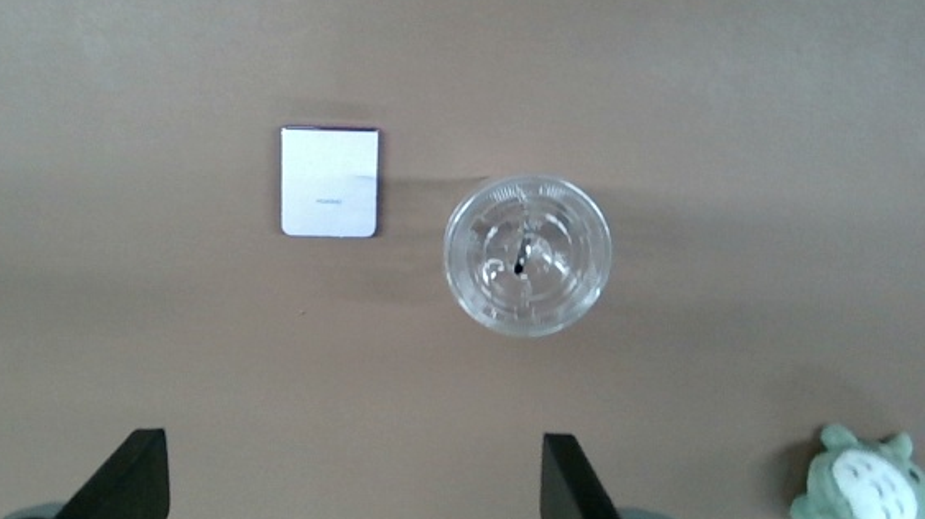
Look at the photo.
Question: Moving the phone toward the green plush: is that a move to the left or to the right in this view?
Answer: right

Question: Would a 20 cm gap between the fingers be wide enough for the phone? (Y/N)
Answer: Y

Question: Determine whether the phone is down or up from the green plush in the image.
Answer: up

